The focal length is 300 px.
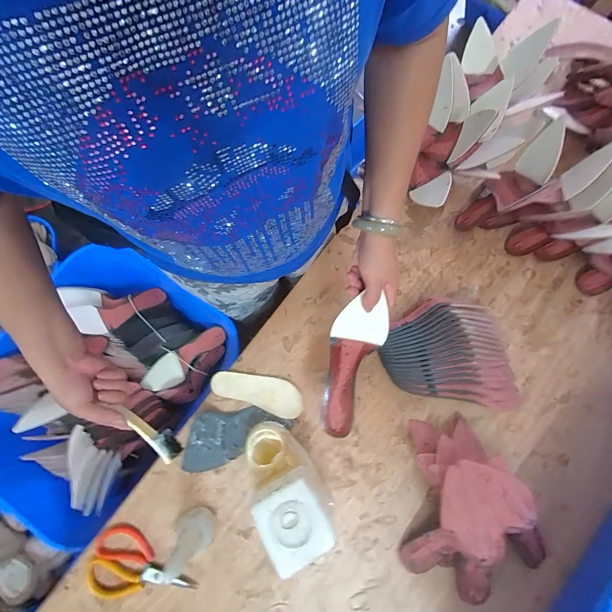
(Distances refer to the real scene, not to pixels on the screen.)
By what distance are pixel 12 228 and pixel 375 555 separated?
2.495ft

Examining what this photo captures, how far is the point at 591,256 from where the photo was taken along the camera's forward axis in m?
0.665

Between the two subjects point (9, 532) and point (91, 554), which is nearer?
point (91, 554)

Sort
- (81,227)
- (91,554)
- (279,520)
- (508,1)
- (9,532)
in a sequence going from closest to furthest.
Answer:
(81,227), (279,520), (91,554), (9,532), (508,1)

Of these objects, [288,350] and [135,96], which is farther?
[288,350]

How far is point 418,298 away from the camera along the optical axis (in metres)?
0.660

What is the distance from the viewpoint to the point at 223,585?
1.796 ft

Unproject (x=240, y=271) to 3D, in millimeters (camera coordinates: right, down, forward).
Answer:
(-81, -43, 373)

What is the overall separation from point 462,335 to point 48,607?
89.0cm

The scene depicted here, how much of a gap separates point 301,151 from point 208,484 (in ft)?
1.955

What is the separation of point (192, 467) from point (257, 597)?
0.260m

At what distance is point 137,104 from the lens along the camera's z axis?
0.553ft

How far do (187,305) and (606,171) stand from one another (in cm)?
97.4

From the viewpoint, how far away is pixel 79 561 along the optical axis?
0.544 meters

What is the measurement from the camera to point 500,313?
0.654m

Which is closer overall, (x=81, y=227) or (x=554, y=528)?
(x=81, y=227)

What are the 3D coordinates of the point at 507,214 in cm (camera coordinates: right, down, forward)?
(42.4, -19.3, 63.2)

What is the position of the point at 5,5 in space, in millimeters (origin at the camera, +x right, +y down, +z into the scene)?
(-130, -130, 130)

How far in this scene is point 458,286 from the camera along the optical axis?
2.182ft

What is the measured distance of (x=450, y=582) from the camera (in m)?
0.546

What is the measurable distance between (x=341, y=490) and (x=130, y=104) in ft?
2.116

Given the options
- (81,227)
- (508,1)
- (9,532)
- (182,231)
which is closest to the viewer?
(182,231)

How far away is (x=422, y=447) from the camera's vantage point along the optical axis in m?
0.571
